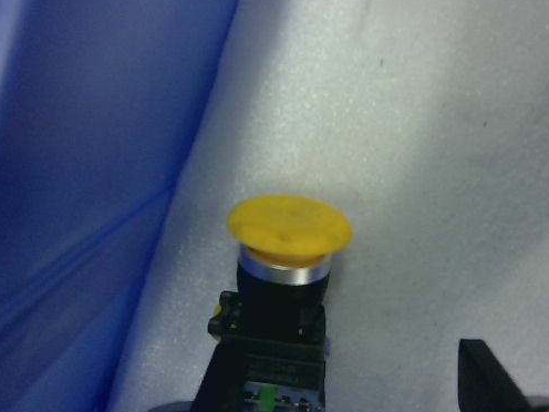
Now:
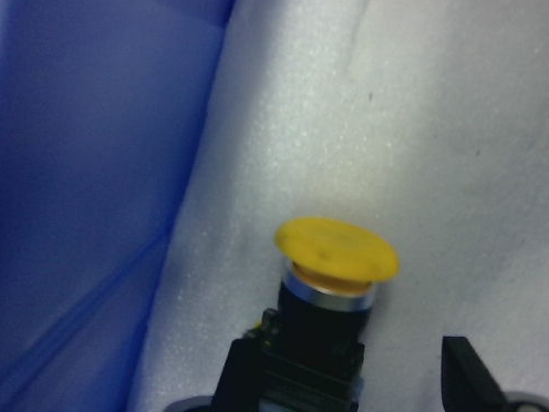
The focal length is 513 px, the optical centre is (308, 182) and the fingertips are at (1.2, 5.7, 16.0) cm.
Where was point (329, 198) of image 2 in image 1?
[335, 161]
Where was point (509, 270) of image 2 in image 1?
[510, 242]
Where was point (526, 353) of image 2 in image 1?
[522, 326]
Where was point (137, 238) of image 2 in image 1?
[144, 181]
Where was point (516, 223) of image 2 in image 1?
[519, 195]
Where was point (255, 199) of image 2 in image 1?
[261, 159]
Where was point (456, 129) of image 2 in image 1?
[465, 99]
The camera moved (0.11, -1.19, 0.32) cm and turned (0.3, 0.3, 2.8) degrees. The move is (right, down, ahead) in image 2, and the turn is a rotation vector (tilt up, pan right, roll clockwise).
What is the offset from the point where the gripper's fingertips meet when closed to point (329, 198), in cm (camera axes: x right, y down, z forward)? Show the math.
Match in image 1: (335, 161)
Lens distortion: small
Corrected for the turn = (335, 161) rotated by (-0.3, -0.3, -2.8) degrees = (331, 162)
Disparity in y = 162 - 198 = -36 px
Pixels from centre = 162 - 182 = -20 px
Depth = (focal length · move down - pixels from centre · move ahead) / disparity = (513 · (-1.19) - (-20) · 0.32) / (-36) = (-610.47 - (-6.4)) / (-36) = -604.07 / (-36) = 16.8 cm
Right of the camera = (x - centre x) · depth / focal length = (329 - 308) · 16.8 / 513 = 0.7 cm
Down from the camera = (y - centre y) · depth / focal length = (198 - 182) · 16.8 / 513 = 0.5 cm
From the fingertips = (right, down, depth) - fingertips = (0.7, 0.5, 16.8) - (1.2, 5.7, 16.0) = (-0.5, -5.2, 0.8) cm
Is that point where the fingertips would close? no
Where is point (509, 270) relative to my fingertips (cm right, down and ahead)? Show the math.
Match in image 1: (510, 242)
Lens distortion: small
Corrected for the turn = (510, 242) rotated by (-0.3, -0.3, -2.8) degrees = (510, 235)
Disparity in y = 235 - 270 = -35 px
Pixels from centre = 235 - 182 = 53 px
Depth = (focal length · move down - pixels from centre · move ahead) / disparity = (513 · (-1.19) - 53 · 0.32) / (-35) = (-610.47 - 16.96) / (-35) = -627.43 / (-35) = 17.9 cm
Right of the camera = (x - centre x) · depth / focal length = (509 - 308) · 17.9 / 513 = 7.0 cm
Down from the camera = (y - centre y) · depth / focal length = (270 - 182) · 17.9 / 513 = 3.1 cm
From the fingertips = (right, down, depth) - fingertips = (7.0, 3.1, 17.9) - (1.2, 5.7, 16.0) = (5.8, -2.6, 1.9) cm
Is that point where the fingertips would close? no
